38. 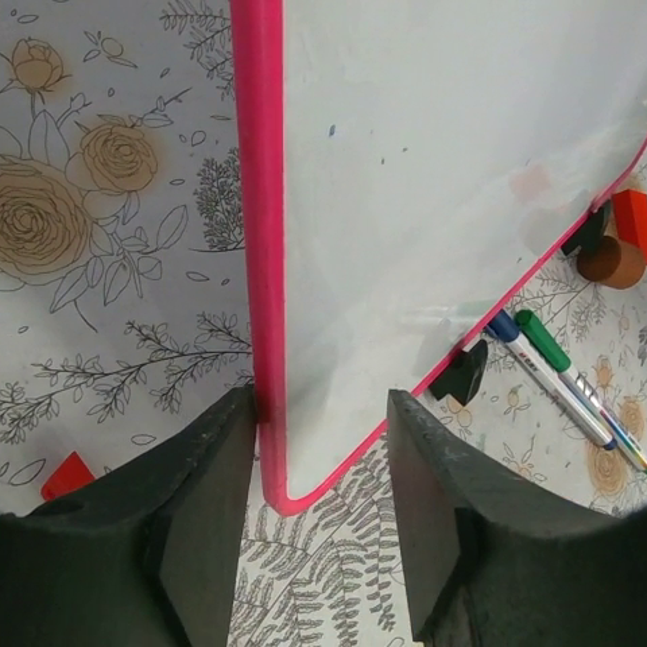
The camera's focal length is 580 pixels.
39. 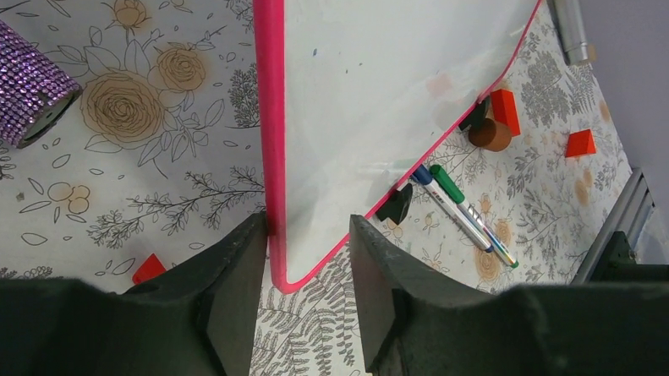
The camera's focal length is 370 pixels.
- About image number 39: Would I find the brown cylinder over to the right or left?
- right
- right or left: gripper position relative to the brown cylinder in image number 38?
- left
